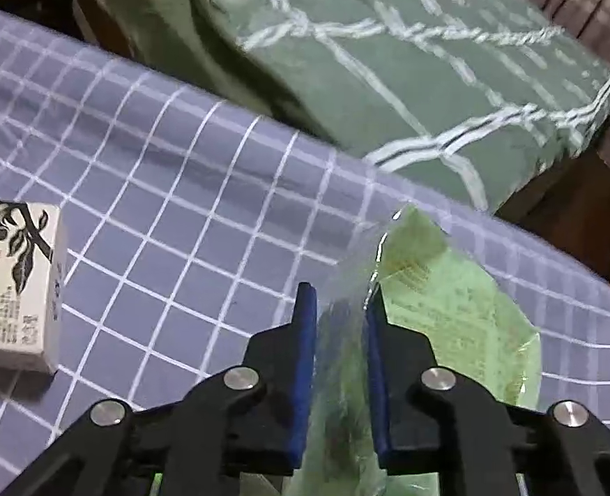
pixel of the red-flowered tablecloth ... No red-flowered tablecloth in view
pixel [481, 186] or pixel [106, 391] farther away ... Pixel [481, 186]
